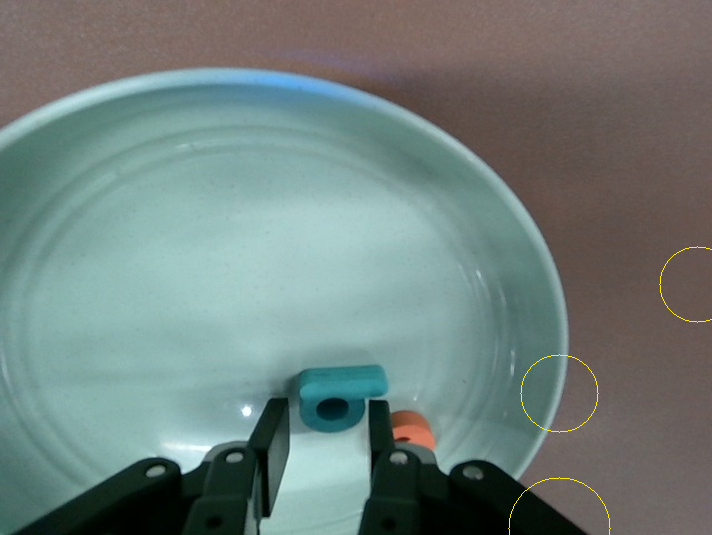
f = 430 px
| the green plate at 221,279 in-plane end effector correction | Left 33 millimeters and up 59 millimeters |
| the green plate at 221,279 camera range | 138 millimeters |
